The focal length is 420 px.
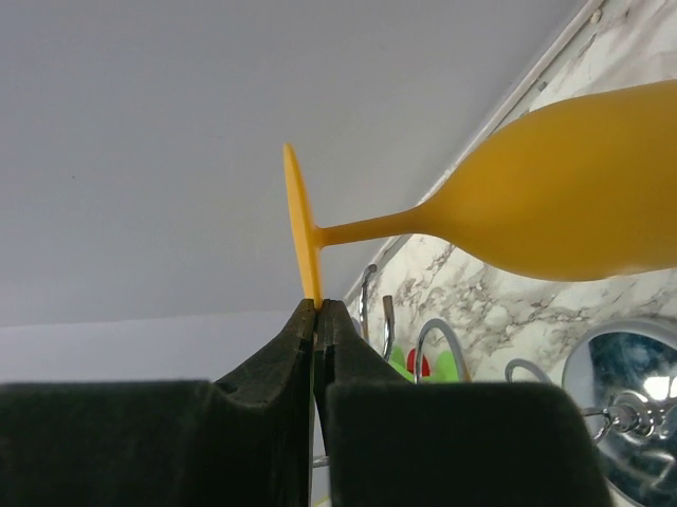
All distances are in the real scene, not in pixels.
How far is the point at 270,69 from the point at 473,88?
229 millimetres

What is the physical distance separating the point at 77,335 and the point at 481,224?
1.05 m

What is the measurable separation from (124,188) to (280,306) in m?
0.59

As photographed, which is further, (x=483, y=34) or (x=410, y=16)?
(x=483, y=34)

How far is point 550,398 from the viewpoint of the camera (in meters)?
0.03

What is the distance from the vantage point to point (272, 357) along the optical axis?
0.09 m

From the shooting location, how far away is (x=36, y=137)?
45.3 centimetres

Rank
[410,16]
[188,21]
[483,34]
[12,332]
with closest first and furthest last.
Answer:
1. [188,21]
2. [410,16]
3. [483,34]
4. [12,332]

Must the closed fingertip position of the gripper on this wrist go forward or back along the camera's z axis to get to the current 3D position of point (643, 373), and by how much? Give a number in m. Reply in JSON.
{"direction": "forward", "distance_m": 0.157}

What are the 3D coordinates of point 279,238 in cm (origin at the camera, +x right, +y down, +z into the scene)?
(-10.8, -3.1, 74.1)

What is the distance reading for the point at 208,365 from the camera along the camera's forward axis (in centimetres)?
100.1

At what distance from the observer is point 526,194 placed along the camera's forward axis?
14.9 centimetres

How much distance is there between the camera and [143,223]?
0.64m

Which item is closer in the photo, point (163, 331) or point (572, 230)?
point (572, 230)

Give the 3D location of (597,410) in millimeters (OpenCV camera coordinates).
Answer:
(214, 129, 343)

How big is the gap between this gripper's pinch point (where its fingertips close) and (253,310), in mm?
965

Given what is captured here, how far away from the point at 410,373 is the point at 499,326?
23.4 centimetres

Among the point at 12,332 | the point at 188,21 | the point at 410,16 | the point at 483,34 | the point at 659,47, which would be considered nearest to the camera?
the point at 659,47

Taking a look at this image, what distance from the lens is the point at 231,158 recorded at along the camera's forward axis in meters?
0.53

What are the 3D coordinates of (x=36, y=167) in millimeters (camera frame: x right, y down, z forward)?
(-364, -106, 493)

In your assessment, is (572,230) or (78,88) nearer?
(572,230)

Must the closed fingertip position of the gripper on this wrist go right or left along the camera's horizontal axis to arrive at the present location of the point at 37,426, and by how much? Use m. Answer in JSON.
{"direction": "left", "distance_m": 0.017}

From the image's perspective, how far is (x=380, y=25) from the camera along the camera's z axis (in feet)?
1.26

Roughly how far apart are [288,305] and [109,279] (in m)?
0.43

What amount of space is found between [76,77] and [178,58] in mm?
100

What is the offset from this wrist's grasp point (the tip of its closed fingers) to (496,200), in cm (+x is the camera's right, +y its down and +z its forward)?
(6.4, -3.9, 0.4)

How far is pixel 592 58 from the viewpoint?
371mm
